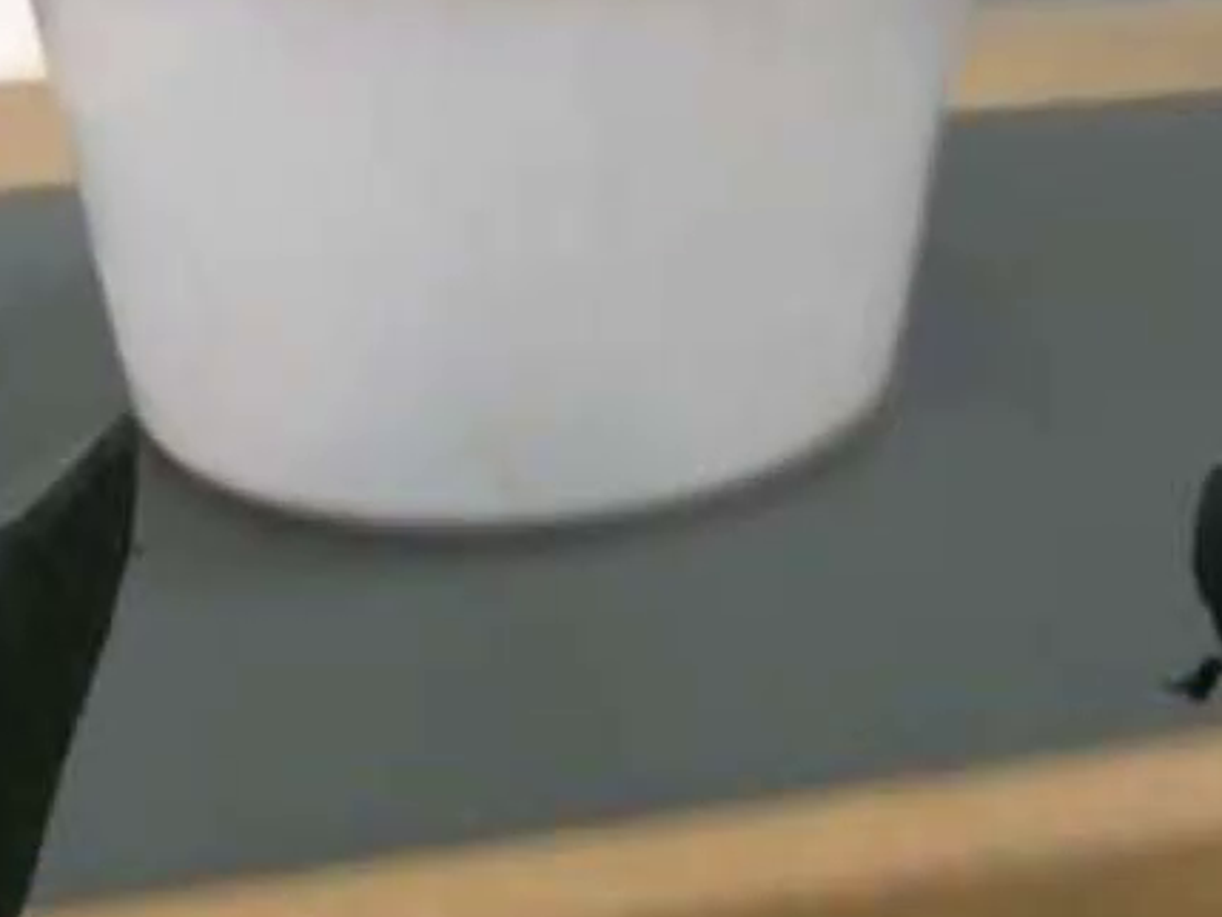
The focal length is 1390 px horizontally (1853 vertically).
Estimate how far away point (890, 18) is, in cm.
26.1
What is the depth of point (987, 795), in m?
0.205
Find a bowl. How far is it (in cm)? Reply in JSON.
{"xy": [505, 195], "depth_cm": 24.3}
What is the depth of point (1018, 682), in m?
0.228
